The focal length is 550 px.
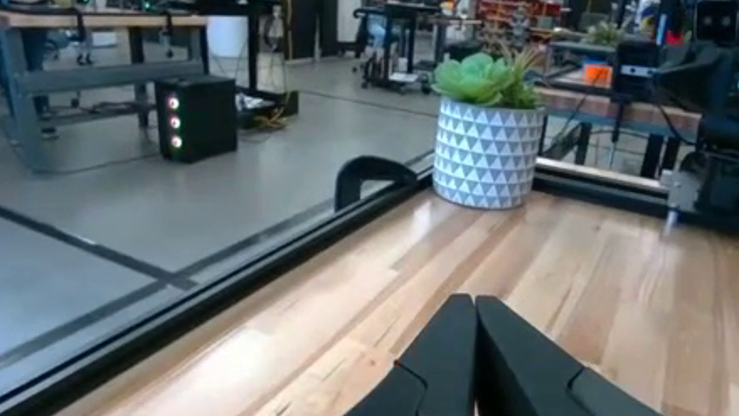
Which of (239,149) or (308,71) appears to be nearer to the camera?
(239,149)

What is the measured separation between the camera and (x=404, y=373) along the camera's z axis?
0.070 metres

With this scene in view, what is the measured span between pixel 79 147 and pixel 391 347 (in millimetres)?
3925

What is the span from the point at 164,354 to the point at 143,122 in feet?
13.971

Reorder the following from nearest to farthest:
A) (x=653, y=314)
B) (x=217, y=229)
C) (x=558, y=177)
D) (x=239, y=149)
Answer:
(x=653, y=314) < (x=558, y=177) < (x=217, y=229) < (x=239, y=149)

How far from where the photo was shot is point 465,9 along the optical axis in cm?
469.0

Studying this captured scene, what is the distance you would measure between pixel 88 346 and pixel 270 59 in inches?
197.41

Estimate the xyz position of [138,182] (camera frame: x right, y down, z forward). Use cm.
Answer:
(-128.6, -13.8, 323.9)

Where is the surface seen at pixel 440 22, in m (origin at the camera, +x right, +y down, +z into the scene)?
(0.624, -1.604, 4.760)

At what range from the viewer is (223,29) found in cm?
476.1

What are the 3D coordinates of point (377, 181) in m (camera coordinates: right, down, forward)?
(0.013, -0.034, 0.707)

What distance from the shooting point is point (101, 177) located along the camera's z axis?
10.730ft

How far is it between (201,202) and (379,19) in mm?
3020

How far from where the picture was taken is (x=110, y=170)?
3.402 m

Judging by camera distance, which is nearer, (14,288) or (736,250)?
(736,250)

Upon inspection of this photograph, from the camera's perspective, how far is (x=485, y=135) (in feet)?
2.127

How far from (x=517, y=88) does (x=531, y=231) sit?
0.599 ft

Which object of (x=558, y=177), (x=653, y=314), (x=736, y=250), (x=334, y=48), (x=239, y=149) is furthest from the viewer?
(x=334, y=48)

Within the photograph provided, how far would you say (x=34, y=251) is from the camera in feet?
7.897

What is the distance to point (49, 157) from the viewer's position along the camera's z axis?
11.735 ft

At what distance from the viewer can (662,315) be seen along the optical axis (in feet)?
1.489

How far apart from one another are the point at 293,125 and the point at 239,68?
750mm

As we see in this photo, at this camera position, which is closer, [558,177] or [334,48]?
[558,177]
